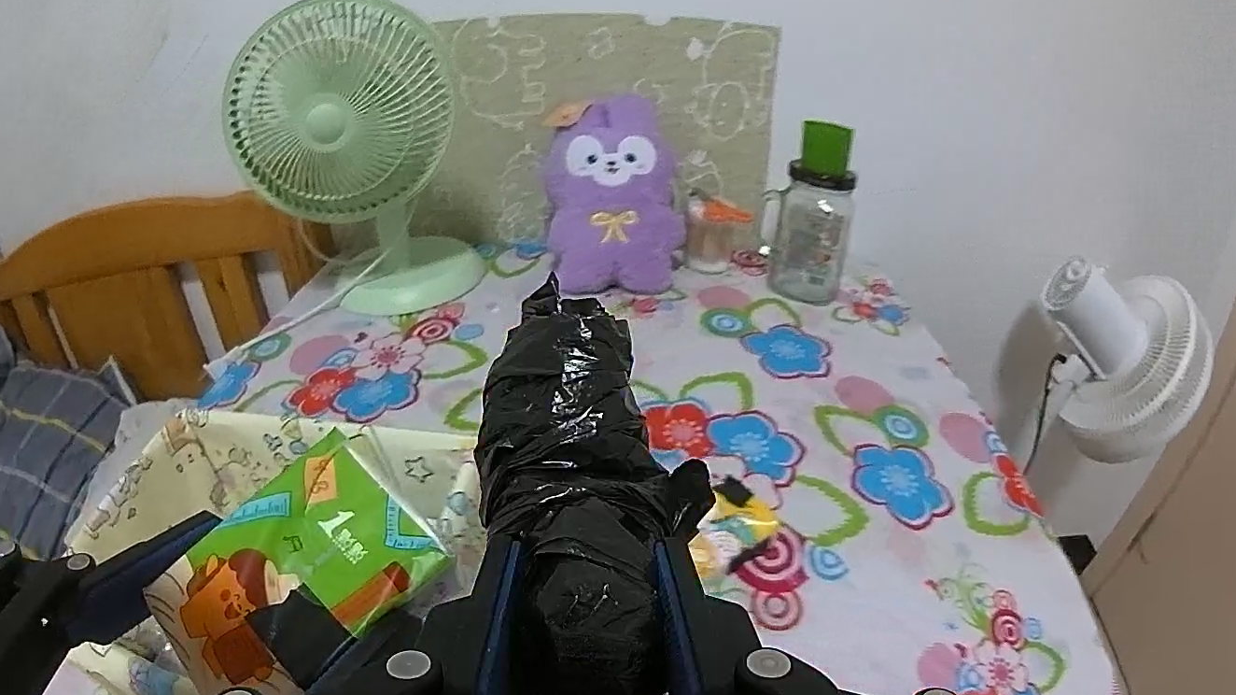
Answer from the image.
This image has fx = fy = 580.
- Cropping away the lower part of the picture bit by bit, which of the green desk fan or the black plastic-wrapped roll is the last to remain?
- The green desk fan.
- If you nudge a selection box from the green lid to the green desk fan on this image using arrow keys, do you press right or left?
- Left.
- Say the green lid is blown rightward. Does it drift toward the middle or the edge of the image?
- The edge.
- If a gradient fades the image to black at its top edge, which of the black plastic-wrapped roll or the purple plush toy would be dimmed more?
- The purple plush toy.
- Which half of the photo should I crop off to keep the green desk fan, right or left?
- Right.
